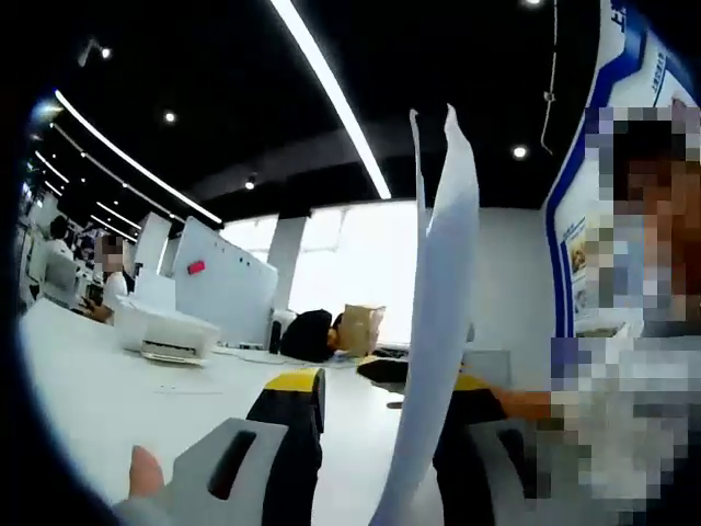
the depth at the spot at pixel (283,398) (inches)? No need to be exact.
Approx. 3 in
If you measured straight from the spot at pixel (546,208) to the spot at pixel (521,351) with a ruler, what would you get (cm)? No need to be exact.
Approx. 176 cm
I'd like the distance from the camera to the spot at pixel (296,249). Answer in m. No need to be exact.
Approx. 3.45 m
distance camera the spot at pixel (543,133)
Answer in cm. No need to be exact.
Approx. 155 cm
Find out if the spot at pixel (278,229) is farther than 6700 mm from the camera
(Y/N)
N
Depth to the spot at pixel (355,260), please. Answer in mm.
Approx. 3152 mm
